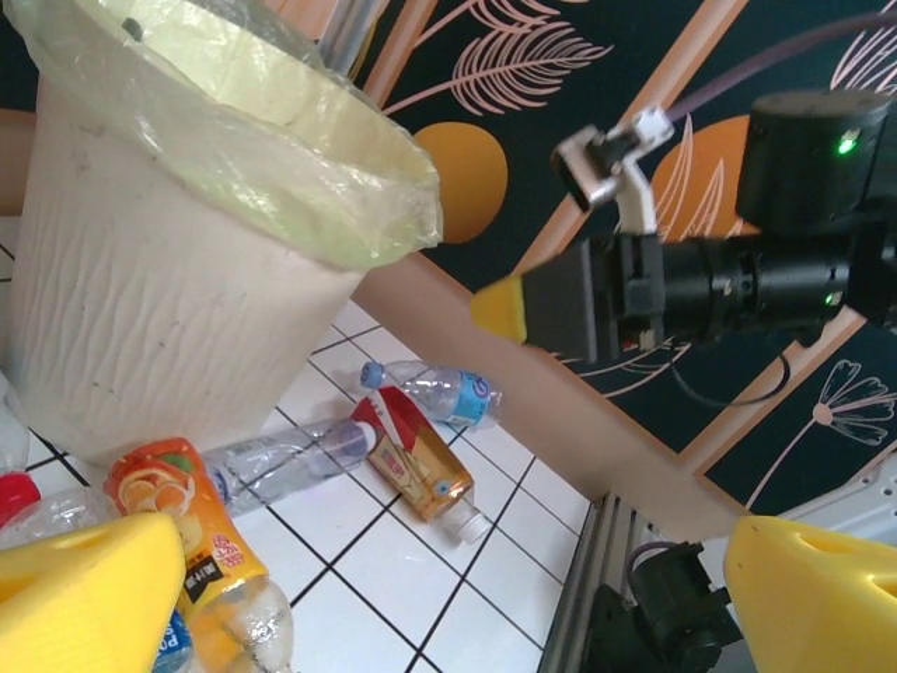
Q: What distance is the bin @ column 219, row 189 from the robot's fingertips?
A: About 26.6 cm from the bin @ column 219, row 189.
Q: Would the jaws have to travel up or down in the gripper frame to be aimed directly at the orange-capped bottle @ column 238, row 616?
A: Move the gripper down.
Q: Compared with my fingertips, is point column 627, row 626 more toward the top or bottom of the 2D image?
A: Point column 627, row 626 is closer to the bottom edge than the fingertips.
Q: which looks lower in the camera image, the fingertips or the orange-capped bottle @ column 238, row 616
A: The orange-capped bottle @ column 238, row 616 is lower in the camera image.
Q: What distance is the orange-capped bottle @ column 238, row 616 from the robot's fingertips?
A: About 31.2 cm from the orange-capped bottle @ column 238, row 616.
